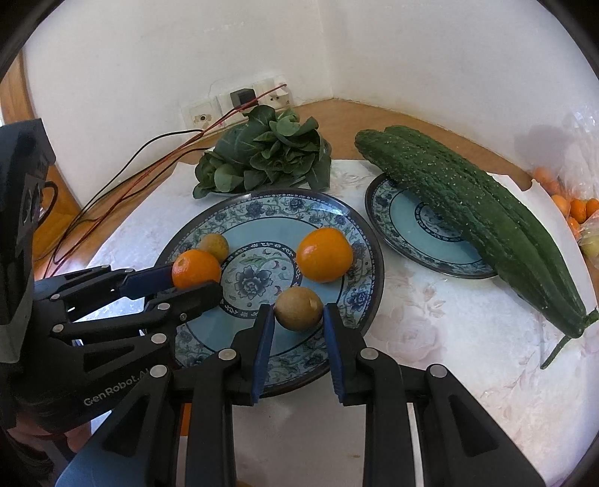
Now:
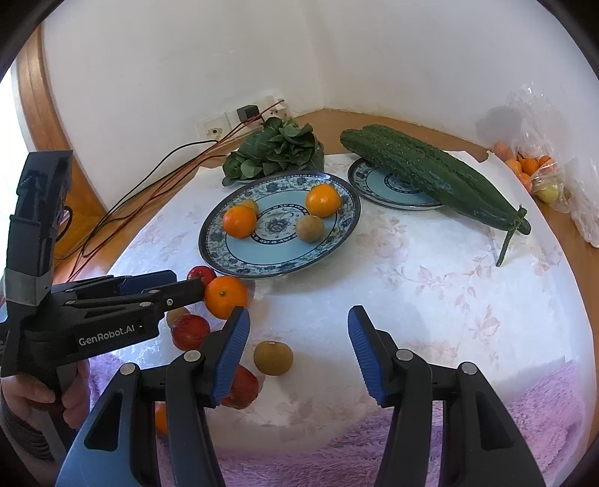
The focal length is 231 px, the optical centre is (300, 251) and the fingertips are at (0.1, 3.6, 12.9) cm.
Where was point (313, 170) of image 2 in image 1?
[314, 186]
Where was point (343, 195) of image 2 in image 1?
[356, 242]
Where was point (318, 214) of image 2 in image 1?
[316, 277]
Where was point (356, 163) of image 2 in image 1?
[377, 181]
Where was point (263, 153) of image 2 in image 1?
[246, 157]
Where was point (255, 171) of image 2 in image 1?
[233, 183]
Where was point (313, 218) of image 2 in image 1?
[304, 295]
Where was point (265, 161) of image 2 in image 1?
[247, 168]
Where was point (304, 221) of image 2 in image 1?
[290, 300]
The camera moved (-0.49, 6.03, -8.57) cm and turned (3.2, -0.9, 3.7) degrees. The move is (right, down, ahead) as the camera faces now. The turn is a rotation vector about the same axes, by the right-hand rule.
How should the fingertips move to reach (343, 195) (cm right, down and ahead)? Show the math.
In image 1: (356, 242)
Lens distortion: small
Corrected for the turn = (356, 242) rotated by (-3.2, 0.9, -3.7) degrees = (360, 251)
Parallax in y = 251 − 195 = 56 px
Pixels from centre = 251 − 251 = 0 px
Depth = (focal length × move down − pixels from centre × move ahead) ÷ parallax = (231 × 6.03 − 0 × (-8.57)) ÷ 56 = (1392.93 − 0) ÷ 56 = 1392.93 ÷ 56 = 24.9 cm
Right of the camera ≈ 4.8 cm
Down from the camera ≈ -6.2 cm
Offset = (right, down, depth) − fingertips = (4.8, -6.2, 24.9) − (0.1, 3.6, 12.9) = (4.7, -9.8, 12.0) cm
Would the fingertips close on that exact spot? no
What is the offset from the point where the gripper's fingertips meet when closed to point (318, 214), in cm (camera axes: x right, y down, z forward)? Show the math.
In image 1: (316, 277)
Lens distortion: small
Corrected for the turn = (316, 277) rotated by (-3.2, 0.9, -3.7) degrees = (322, 289)
Parallax in y = 289 − 214 = 75 px
Pixels from centre = 289 − 251 = 38 px
Depth = (focal length × move down − pixels from centre × move ahead) ÷ parallax = (231 × 6.03 − 38 × (-8.57)) ÷ 75 = (1392.93 − (-325.66)) ÷ 75 = 1718.59 ÷ 75 = 22.9 cm
Right of the camera = (x − centre x) × depth ÷ focal length = (318 − 300) × 22.9 ÷ 231 = 1.8 cm
Down from the camera = (y − centre y) × depth ÷ focal length = (214 − 251) × 22.9 ÷ 231 = -3.7 cm
Offset = (right, down, depth) − fingertips = (1.8, -3.7, 22.9) − (0.1, 3.6, 12.9) = (1.7, -7.3, 10.0) cm
Would the fingertips close on that exact spot? no
